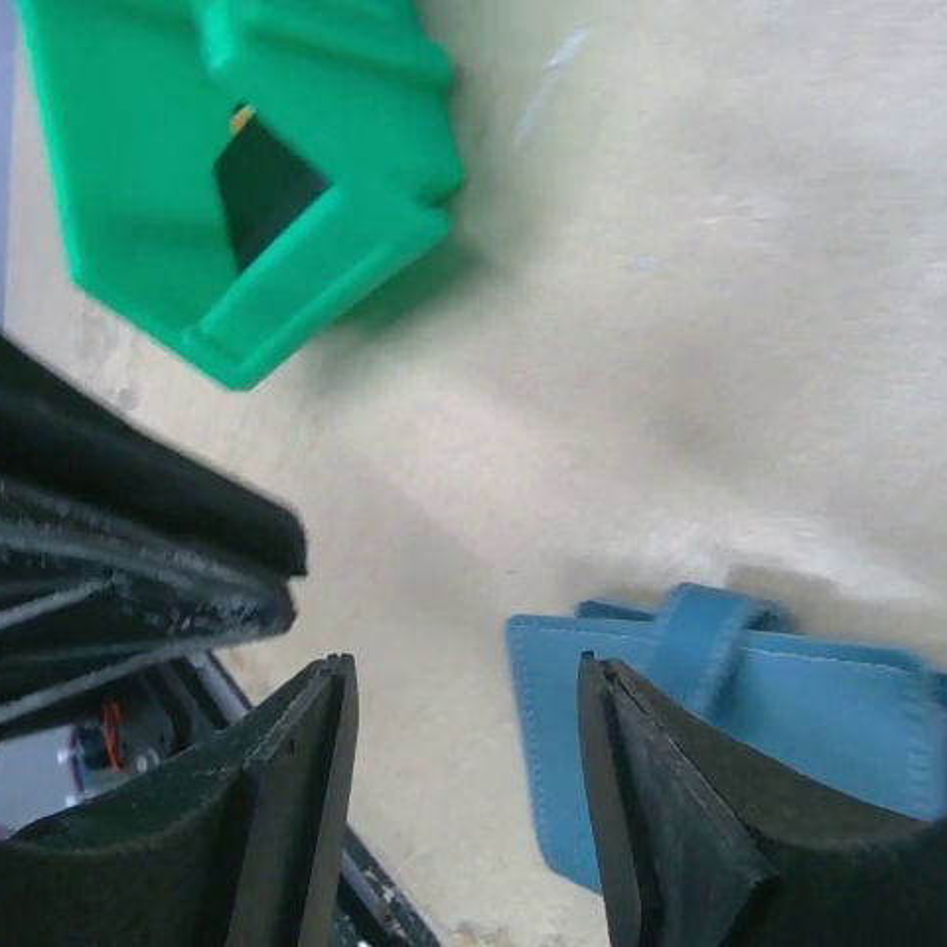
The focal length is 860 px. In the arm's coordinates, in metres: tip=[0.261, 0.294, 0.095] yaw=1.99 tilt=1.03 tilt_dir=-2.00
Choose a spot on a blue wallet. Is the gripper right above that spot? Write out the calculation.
Blue wallet: pixel (884, 728)
Spot straight below the gripper: (702, 576)
Error right in the picture ≈ 0.045 m
Error up in the picture ≈ -0.021 m
Picture right, in the arm's axes = (cos(yaw), sin(yaw)) = (cos(1.99), sin(1.99)) = (-0.407, 0.913)
Picture up, in the arm's axes = (-sin(yaw), cos(yaw)) = (-0.913, -0.407)
Move = error right × picture right + error up × picture up = 0.045 × (-0.407, 0.913) + (-0.021) × (-0.913, -0.407) = (0.001, 0.050) m
Goal = tip + move = (0.261, 0.294) + (0.001, 0.050) = (0.262, 0.344) m
Length of the move = √(0.001² + 0.050²) = 0.050 m
Lined up (within 0.02 m)? 0.050 ≥ 0.02, so no
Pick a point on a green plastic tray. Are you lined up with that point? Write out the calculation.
Green plastic tray: pixel (158, 70)
Spot straight below the gripper: (702, 576)
Error right in the picture ≈ -0.213 m
Error up in the picture ≈ 0.159 m
Picture right, in the arm's axes = (cos(yaw), sin(yaw)) = (cos(1.99), sin(1.99)) = (-0.407, 0.913)
Picture up, in the arm's axes = (-sin(yaw), cos(yaw)) = (-0.913, -0.407)
Move = error right × picture right + error up × picture up = -0.213 × (-0.407, 0.913) + 0.159 × (-0.913, -0.407) = (-0.058, -0.259) m
Goal = tip + move = (0.261, 0.294) + (-0.058, -0.259) = (0.203, 0.035) m
Length of the move = √((-0.058)² + (-0.259)²) = 0.265 m
Lined up (within 0.02 m)? 0.265 ≥ 0.02, so no
